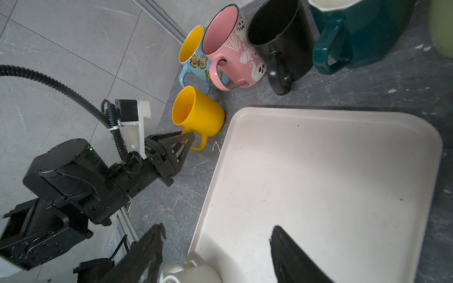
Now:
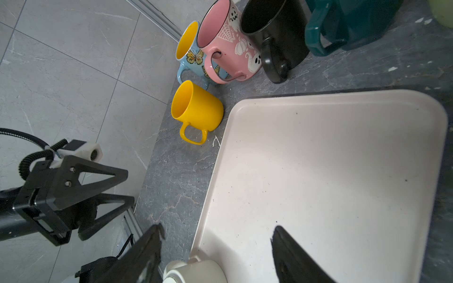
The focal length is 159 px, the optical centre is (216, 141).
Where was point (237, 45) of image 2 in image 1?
[243, 54]
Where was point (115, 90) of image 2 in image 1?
[112, 86]
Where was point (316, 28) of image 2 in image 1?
[325, 49]
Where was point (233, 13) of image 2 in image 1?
[240, 23]
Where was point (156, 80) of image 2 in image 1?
[155, 79]
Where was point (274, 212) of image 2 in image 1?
[272, 220]
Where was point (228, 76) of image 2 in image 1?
[231, 82]
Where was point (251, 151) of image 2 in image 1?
[251, 159]
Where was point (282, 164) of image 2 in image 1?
[282, 174]
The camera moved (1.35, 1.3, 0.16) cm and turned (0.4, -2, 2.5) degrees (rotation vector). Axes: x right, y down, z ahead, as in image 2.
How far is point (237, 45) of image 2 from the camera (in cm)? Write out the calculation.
Same point in image 1: (243, 54)
Lens distortion: small, but non-square pixels can throw off triangulation
Depth by eye ≈ 27.6 cm
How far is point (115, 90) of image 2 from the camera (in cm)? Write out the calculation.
Same point in image 1: (112, 86)
Lens distortion: small
Corrected for the turn = (112, 86) rotated by (-0.4, 2, -2.5) degrees = (118, 93)
Disparity in x = 118 - 115 = 3 px, too small to triangulate
Depth by eye ≈ 59.4 cm
